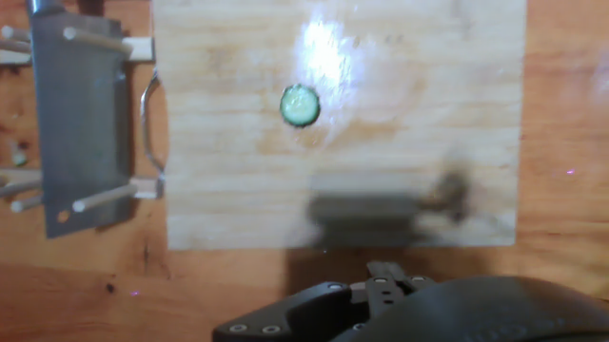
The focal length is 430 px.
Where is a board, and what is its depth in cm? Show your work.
Pixel: (409, 65)
Edges: (169, 124), (520, 124)
Size in the image = 520 - 169 = 351 px
Physical size ~ 32.3 cm
Distance from the camera = focal length * physical size / size in the image = 430 * 32.3 / 351 = 39.6 cm
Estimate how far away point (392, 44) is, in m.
0.388
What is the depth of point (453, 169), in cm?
40.1
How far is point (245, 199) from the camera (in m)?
0.412
